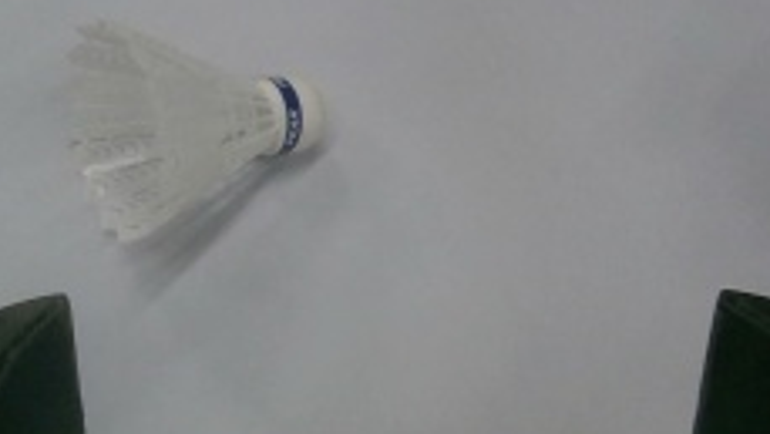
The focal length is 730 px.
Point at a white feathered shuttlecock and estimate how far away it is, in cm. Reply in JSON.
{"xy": [179, 122], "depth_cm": 20.4}
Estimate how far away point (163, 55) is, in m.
0.202
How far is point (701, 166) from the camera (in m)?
0.302
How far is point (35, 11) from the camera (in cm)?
26.1
